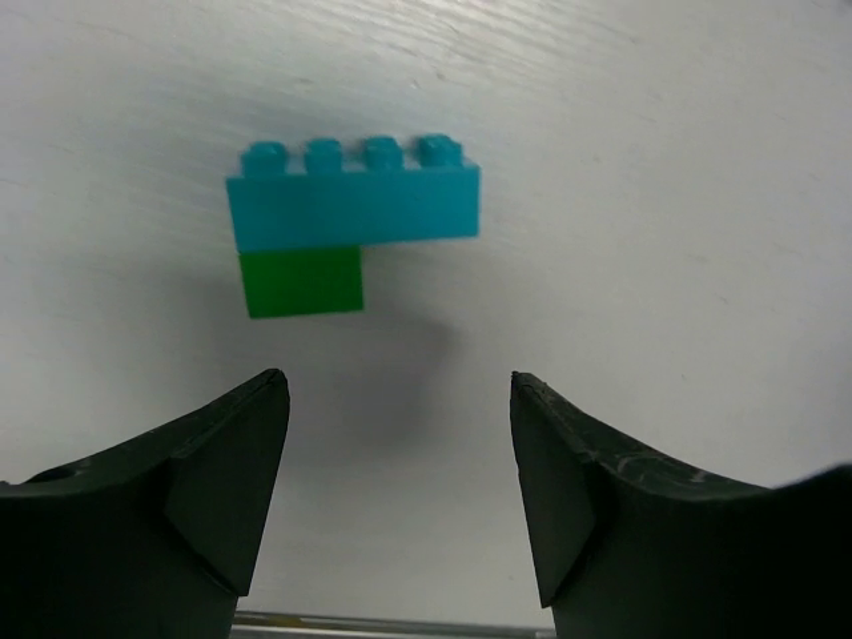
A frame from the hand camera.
For the next grasp on the green brick seen at 312,280, shift left or shift right? Answer in a sentence.
=> I'm going with left.
how much further does the gripper need to advance to be level with the green brick seen at 312,280
A rough figure will do. Tell me briefly.
=> Approx. 16 millimeters.
Estimate how far the cyan brick seen at 326,196 sits to the left or right of the gripper tips. A rough figure will do. Tell me briefly.
=> Something like 17 millimeters to the left.
Is the cyan brick seen at 326,196 beyond where the jaws end up after a 50 millimeters advance along their pointing direction? Yes or no?
=> No.
